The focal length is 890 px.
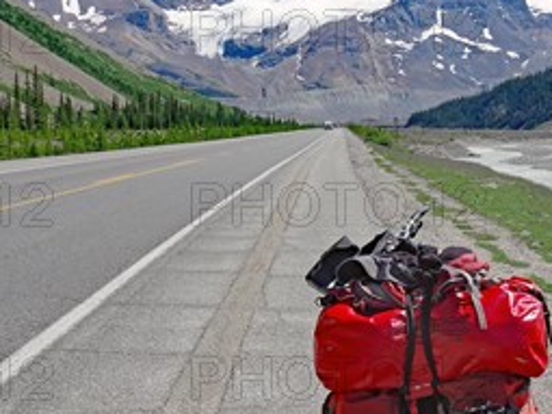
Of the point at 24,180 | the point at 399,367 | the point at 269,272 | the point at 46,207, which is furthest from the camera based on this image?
the point at 24,180

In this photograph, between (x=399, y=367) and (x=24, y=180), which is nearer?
(x=399, y=367)

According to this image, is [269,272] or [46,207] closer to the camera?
[269,272]

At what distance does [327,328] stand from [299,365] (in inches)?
153

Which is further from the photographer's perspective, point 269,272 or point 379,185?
point 379,185

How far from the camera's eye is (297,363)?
7822mm

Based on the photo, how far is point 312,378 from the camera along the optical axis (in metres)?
7.37

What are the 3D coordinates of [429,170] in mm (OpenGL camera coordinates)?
(7764, 1865, -44804)

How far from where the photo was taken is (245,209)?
21474mm

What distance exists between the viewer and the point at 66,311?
371 inches

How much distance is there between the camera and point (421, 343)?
384 centimetres

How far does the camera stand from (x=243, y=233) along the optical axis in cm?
1696

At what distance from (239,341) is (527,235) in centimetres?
1238

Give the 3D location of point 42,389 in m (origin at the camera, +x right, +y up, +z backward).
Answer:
(-1.69, -1.34, -6.78)

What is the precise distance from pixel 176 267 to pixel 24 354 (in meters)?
5.02

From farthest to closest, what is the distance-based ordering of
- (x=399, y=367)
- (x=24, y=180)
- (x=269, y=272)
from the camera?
1. (x=24, y=180)
2. (x=269, y=272)
3. (x=399, y=367)

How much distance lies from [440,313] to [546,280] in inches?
411

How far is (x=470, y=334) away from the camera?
12.5 ft

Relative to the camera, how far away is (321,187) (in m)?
29.2

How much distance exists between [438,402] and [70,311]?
6182 mm

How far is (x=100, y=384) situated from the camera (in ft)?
22.8

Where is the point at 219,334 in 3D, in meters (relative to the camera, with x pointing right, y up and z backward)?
(-0.54, -1.24, -8.77)

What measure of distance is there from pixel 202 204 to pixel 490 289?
17988 millimetres
